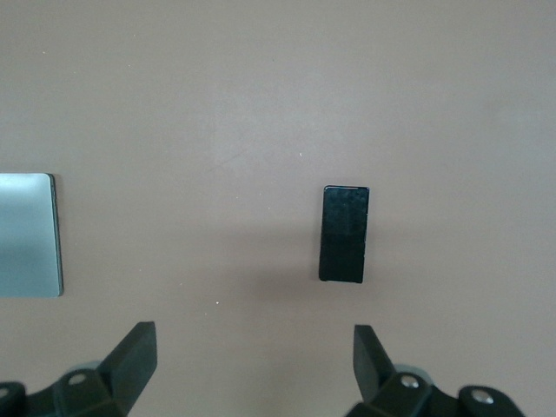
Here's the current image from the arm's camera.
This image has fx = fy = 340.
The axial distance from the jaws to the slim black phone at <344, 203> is 0.38 metres.
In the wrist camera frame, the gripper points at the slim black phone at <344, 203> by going up.
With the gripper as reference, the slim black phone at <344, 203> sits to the right.
